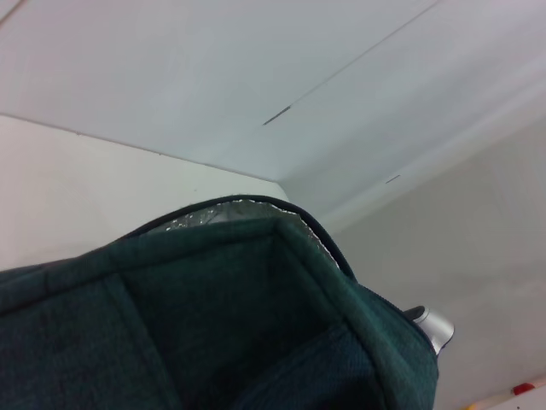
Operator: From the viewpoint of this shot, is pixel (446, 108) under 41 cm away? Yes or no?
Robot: no
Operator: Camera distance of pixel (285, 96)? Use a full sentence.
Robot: The distance from the camera to pixel (285, 96) is 62 cm.
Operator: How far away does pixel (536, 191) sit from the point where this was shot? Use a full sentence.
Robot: The distance between the lens and pixel (536, 191) is 136 cm.
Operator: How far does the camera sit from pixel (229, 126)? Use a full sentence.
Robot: The distance between the lens and pixel (229, 126) is 64 cm.
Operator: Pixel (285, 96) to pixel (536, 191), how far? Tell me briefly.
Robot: Straight-line distance, pixel (285, 96) to pixel (536, 191): 100 cm.
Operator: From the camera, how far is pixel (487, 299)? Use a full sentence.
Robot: Pixel (487, 299) lies at roughly 141 cm from the camera.
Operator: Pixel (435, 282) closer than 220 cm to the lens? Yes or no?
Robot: yes
